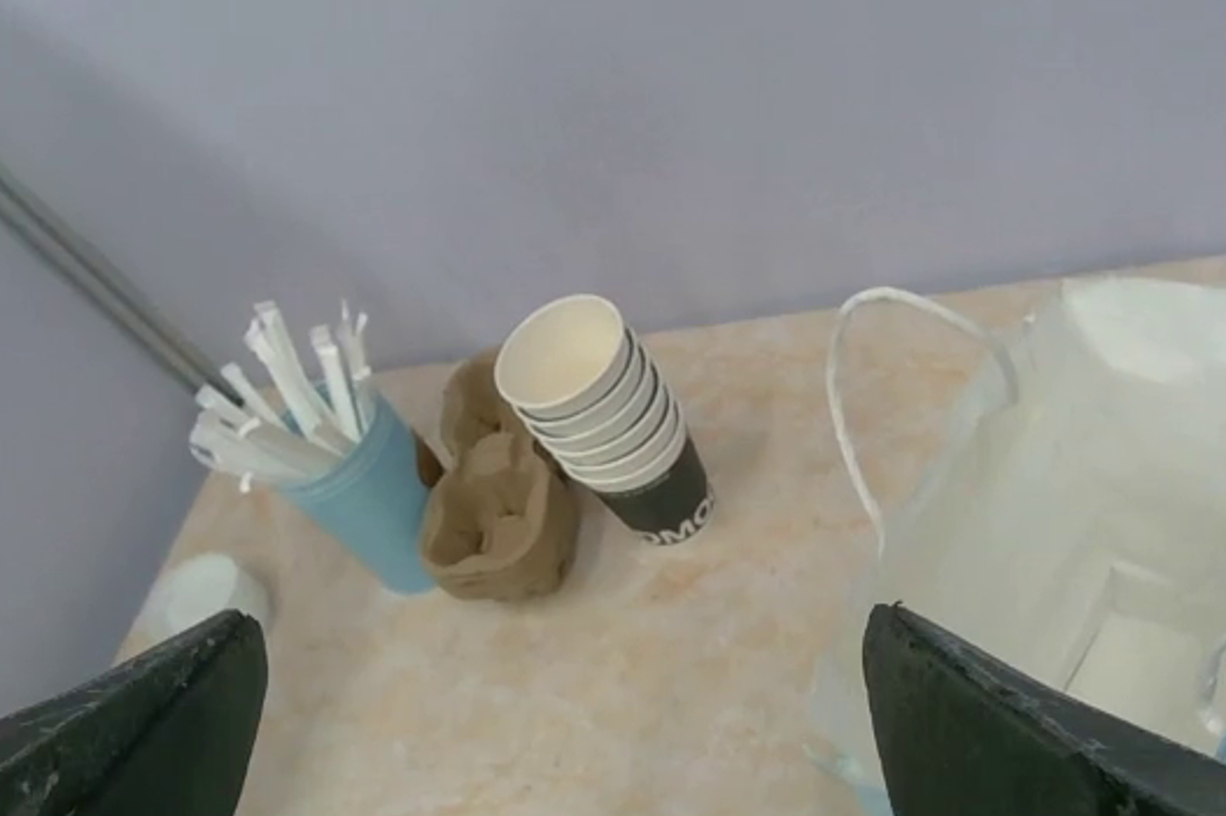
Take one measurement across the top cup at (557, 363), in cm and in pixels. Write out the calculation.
Actual size ~ 8.6 cm
Opposite edges: (511, 402), (618, 313)
Size in the image = sqrt((618 - 511)**2 + (402 - 313)**2) = 139 px
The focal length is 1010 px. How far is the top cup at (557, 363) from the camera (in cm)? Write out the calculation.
Depth = focal length * actual size / size in the image = 1010 * 8.6 / 139 = 62.5 cm
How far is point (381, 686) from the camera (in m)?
0.789
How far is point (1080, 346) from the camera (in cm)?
38.9
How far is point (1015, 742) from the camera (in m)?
0.098
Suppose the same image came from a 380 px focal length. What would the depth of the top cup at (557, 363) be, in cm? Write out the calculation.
Depth = focal length * actual size / size in the image = 380 * 8.6 / 139 = 23.5 cm
